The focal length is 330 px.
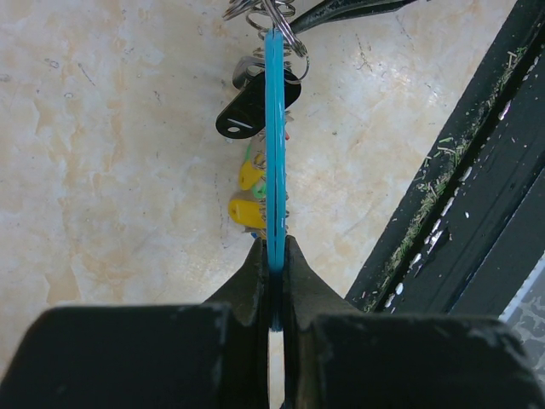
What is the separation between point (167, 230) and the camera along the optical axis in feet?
0.958

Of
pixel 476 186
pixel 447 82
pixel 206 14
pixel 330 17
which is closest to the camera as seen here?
pixel 330 17

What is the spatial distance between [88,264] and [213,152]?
15.0 cm

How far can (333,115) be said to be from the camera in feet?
0.925

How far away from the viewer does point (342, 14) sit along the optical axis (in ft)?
0.630

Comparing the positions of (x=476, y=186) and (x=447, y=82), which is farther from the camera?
(x=476, y=186)

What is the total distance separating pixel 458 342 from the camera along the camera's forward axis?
32 mm

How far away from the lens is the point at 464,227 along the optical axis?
0.314 m

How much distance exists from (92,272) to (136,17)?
215 millimetres

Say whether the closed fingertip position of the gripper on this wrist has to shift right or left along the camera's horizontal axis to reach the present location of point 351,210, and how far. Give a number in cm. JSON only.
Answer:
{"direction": "right", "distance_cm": 6.7}

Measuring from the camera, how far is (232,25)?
25.9 cm

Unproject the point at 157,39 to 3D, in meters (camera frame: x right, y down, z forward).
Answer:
(-0.092, -0.128, 0.256)

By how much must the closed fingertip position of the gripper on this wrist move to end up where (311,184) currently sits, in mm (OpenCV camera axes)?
(29, -37, 145)

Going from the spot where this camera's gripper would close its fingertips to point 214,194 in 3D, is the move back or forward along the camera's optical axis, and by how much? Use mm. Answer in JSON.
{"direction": "forward", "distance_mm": 139}

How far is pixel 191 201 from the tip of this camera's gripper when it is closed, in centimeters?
15.9

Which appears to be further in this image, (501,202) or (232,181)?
(501,202)

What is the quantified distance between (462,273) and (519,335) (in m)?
0.100

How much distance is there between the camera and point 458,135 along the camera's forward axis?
1.026 ft

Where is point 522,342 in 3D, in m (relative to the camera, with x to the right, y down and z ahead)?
(0.257, 0.144, 0.345)

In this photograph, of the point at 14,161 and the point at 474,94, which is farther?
the point at 474,94

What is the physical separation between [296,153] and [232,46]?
3.93 inches

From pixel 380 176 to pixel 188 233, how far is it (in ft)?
0.585

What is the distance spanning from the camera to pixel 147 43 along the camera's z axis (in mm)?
256

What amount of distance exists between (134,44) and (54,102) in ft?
0.258

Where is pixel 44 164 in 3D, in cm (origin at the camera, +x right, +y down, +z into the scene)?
(-19.0, -3.4, 27.0)

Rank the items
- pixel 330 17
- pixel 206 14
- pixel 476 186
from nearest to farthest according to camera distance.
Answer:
pixel 330 17
pixel 206 14
pixel 476 186

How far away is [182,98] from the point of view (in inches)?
10.55
